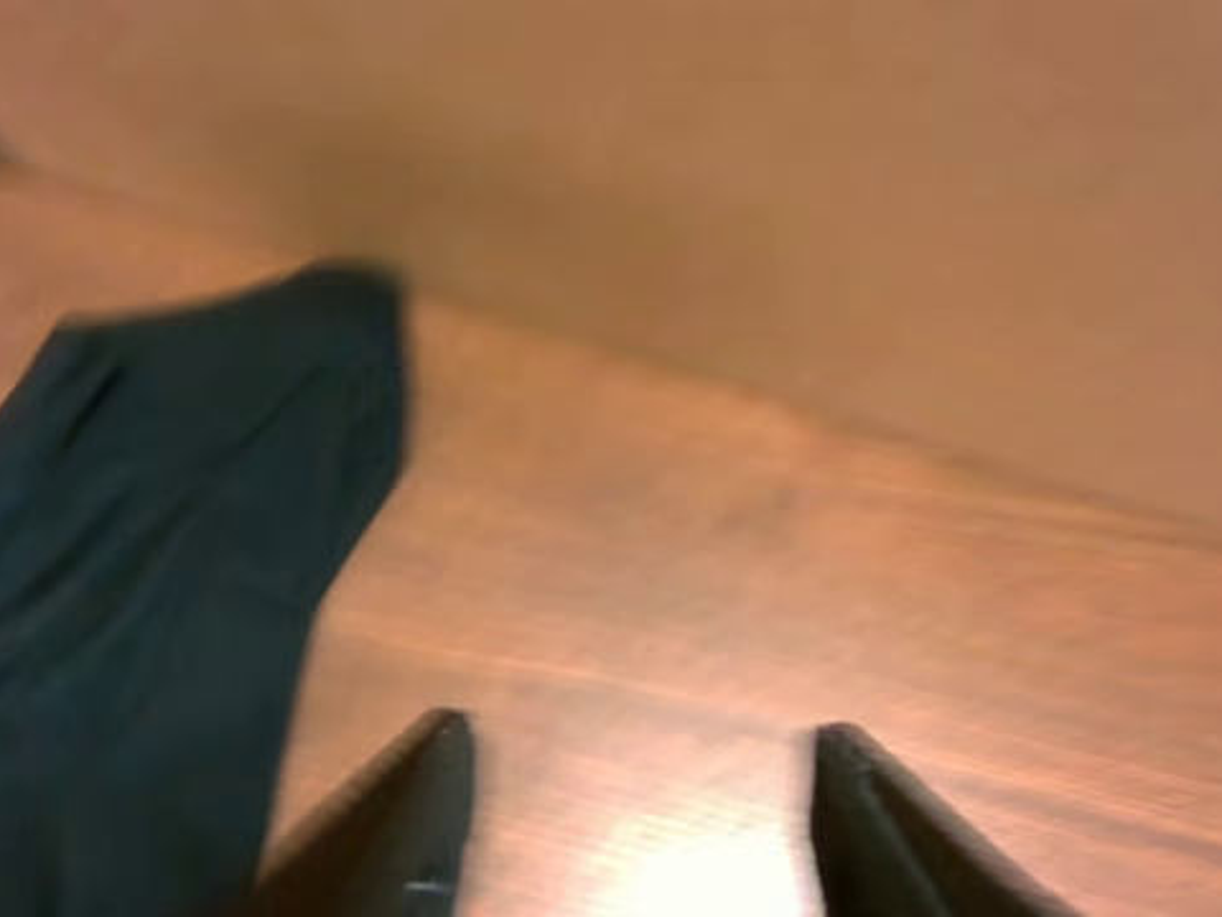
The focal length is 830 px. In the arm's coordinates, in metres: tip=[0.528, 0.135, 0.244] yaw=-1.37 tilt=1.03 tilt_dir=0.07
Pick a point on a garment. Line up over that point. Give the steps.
Garment: at (72, 612)
Where the gripper would land: (505, 907)
Gap right in the picture ~ -0.171 m
Gap up in the picture ~ 0.093 m
Picture right, in the arm's axes = (cos(yaw), sin(yaw)) = (cos(-1.37), sin(-1.37)) = (0.199, -0.980)
Picture up, in the arm's axes = (-sin(yaw), cos(yaw)) = (0.980, 0.199)
Move = gap right * picture right + gap up * picture up = -0.171 * (0.199, -0.980) + 0.093 * (0.980, 0.199) = (0.057, 0.186) m
Goal = tip + move = (0.528, 0.135) + (0.057, 0.186) = (0.585, 0.321) m
Distance to move = sqrt(0.057**2 + 0.186**2) = 0.195 m
Already lined up (within 0.02 m)? 0.195 >= 0.02, so no
